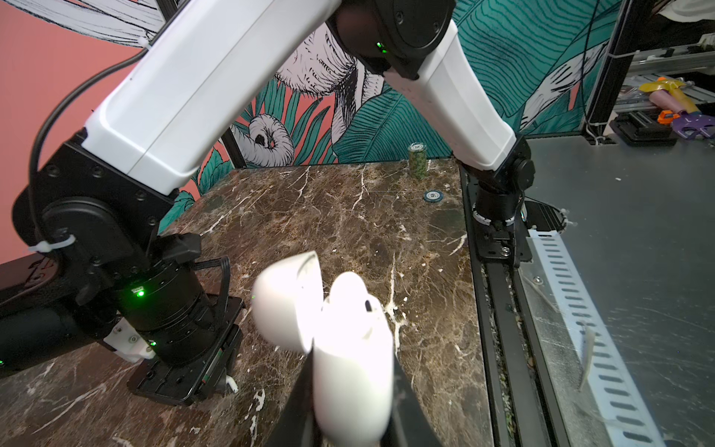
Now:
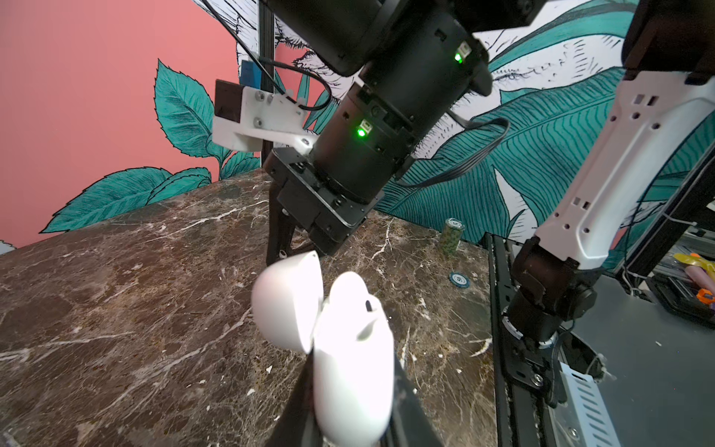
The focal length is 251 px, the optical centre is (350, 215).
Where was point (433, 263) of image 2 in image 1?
[408, 190]
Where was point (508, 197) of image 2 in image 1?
hidden
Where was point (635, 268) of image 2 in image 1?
[595, 118]
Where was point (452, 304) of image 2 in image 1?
[429, 219]
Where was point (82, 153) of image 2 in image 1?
hidden
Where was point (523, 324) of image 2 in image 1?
[489, 211]
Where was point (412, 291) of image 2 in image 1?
[392, 222]
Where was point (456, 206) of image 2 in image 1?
[419, 128]
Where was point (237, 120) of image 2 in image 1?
moved
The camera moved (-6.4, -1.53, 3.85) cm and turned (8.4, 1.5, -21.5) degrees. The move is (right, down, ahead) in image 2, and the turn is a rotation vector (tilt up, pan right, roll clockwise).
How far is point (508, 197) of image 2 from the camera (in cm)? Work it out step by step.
In image 1: hidden, so can't triangulate
Estimated depth ≈ 62.3 cm
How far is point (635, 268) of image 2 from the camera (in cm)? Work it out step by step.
In image 1: (595, 118)
Lens distortion: small
Without the rotation = (595, 118) rotated by (-8.4, -1.5, 21.5) degrees = (589, 249)
Disparity in x = 589 - 635 = -46 px
Pixels from centre = 589 - 350 = 239 px
Depth = (focal length * move right - pixels from centre * move ahead) / disparity = (251 * (-6.4) - 239 * 3.85) / (-46) = (-1606.4 - 920.15) / (-46) = -2526.55 / (-46) = 54.9 cm
